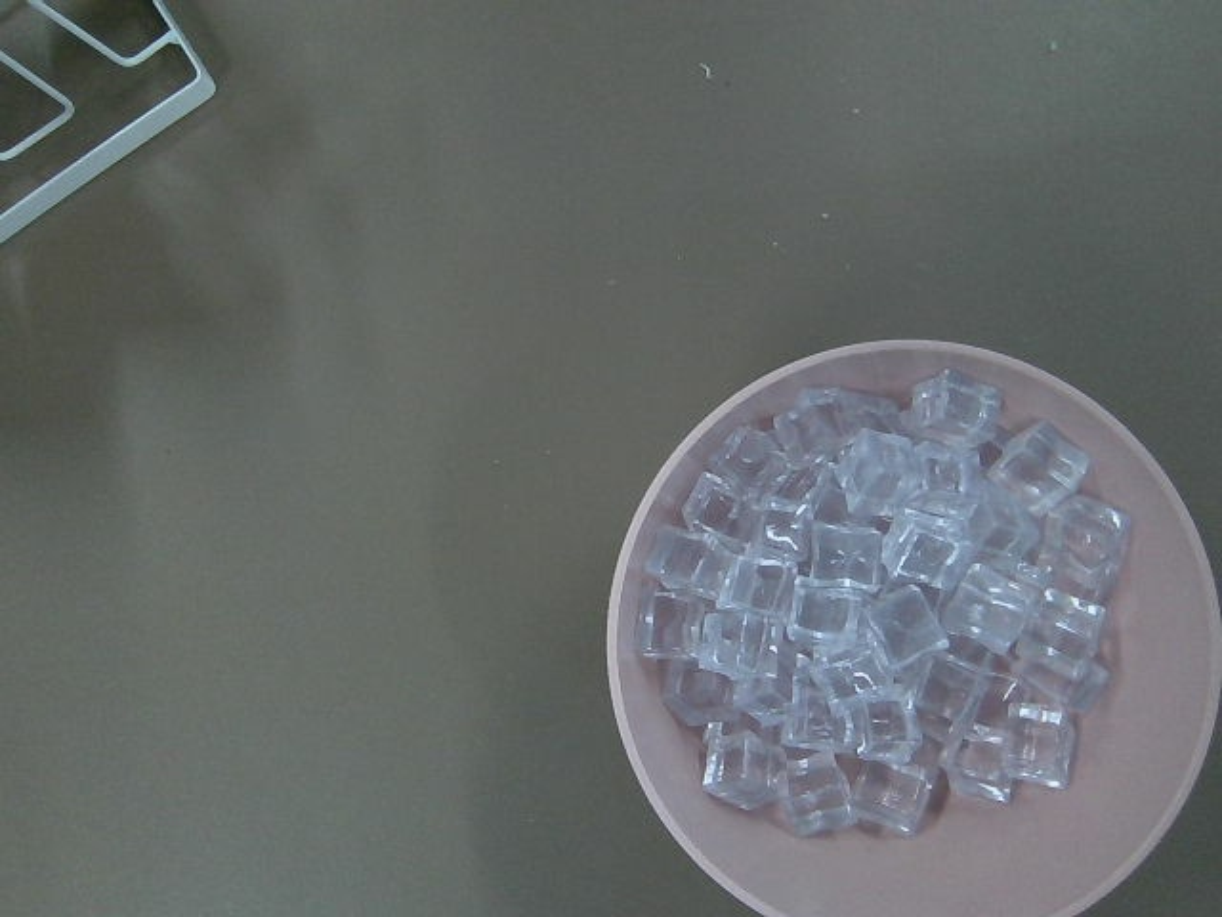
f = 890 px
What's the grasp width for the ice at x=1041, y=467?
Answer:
2.8 cm
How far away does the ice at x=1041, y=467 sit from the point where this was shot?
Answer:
31.4 cm
